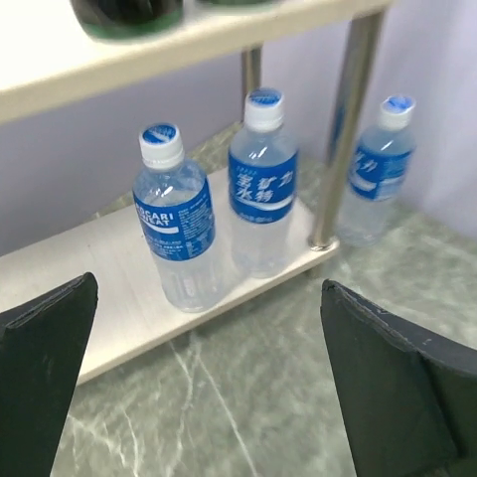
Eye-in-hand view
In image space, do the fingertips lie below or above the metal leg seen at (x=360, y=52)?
below
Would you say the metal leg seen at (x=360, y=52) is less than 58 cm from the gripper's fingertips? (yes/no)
yes
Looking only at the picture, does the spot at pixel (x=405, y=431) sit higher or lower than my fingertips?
lower
